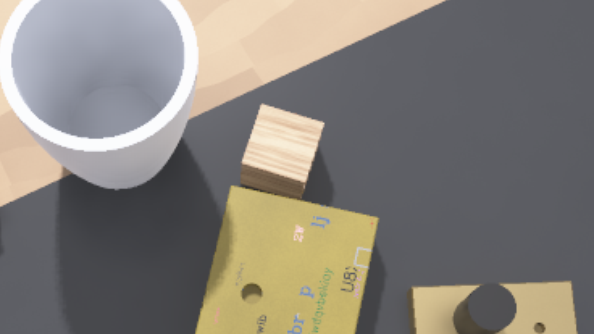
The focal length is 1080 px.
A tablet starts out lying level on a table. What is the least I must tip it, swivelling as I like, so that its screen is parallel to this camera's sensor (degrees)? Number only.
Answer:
19
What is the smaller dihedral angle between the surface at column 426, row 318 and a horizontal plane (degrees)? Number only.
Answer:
0
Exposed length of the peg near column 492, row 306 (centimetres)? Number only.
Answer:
2.5
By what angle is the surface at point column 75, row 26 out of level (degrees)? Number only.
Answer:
83
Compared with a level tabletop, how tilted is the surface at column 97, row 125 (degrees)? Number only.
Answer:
0
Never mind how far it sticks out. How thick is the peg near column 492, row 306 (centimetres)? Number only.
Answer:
1.7
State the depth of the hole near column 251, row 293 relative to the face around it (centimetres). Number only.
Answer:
0.4
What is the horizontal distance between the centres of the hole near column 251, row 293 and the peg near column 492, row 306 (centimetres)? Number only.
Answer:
8.4
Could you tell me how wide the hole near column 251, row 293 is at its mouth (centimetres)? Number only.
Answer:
0.8
